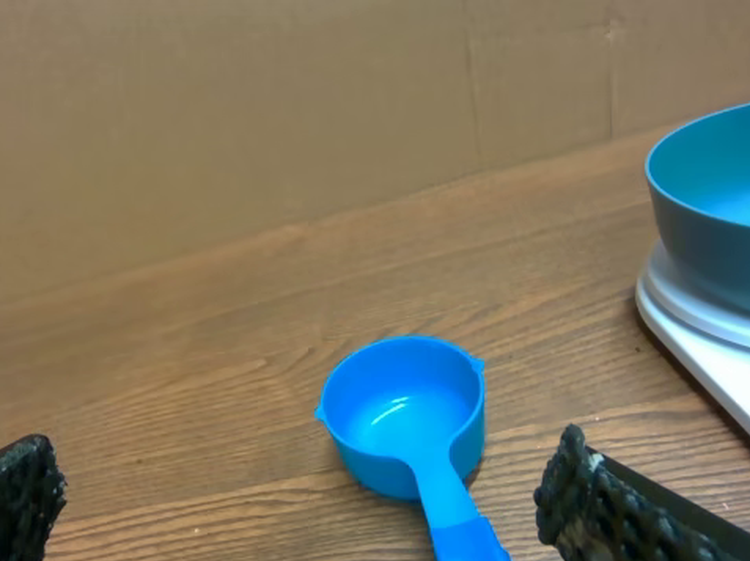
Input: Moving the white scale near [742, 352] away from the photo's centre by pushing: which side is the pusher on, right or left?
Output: left
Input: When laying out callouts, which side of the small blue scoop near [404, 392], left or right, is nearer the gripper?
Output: left
